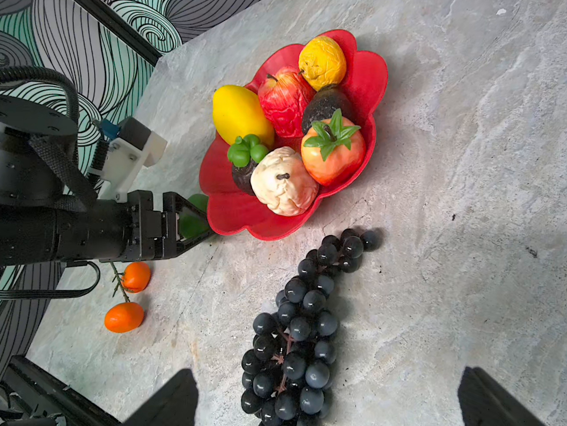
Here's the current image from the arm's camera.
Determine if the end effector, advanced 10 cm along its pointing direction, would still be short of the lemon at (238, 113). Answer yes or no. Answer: yes
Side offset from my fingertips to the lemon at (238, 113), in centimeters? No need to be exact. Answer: 10 cm to the left
